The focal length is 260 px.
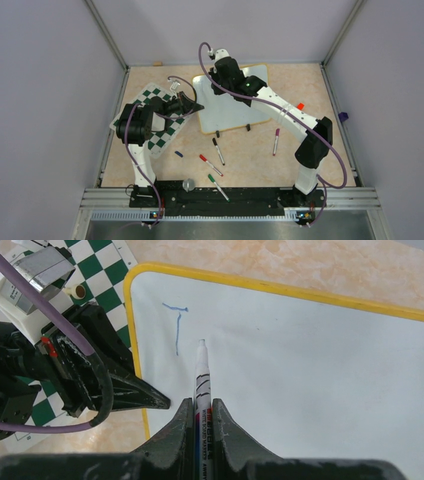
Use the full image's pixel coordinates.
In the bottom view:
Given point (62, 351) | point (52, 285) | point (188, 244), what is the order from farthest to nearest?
1. point (188, 244)
2. point (62, 351)
3. point (52, 285)

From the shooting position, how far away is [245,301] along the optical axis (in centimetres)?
18.9

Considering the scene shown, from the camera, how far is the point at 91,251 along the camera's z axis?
17.92 inches

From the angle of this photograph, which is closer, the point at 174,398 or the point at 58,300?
the point at 58,300

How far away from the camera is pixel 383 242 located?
41.1 centimetres

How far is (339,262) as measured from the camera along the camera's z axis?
1.351 feet

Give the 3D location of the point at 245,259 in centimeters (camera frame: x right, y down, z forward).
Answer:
(5.5, -16.6, 42.7)

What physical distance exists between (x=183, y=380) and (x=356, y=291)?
321mm

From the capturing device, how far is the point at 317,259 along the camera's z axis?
1.364ft

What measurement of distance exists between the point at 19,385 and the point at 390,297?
0.507m

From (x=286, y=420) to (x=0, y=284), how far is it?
0.828ft

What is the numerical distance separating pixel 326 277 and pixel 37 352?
404mm

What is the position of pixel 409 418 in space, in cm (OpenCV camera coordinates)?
(16.6, 4.9, 21.1)

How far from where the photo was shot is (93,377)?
9.58 inches

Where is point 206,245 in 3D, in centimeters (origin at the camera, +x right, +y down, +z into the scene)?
(-1.0, -19.2, 43.8)

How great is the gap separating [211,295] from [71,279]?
0.368m

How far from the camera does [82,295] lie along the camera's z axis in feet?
1.439

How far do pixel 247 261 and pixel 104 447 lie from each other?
1.236 feet

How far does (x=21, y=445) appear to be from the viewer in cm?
40.7

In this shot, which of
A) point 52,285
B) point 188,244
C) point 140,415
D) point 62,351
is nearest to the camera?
point 52,285

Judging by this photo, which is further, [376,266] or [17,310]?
[376,266]

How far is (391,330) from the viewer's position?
0.573 ft

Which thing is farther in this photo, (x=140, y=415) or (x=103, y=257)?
(x=103, y=257)
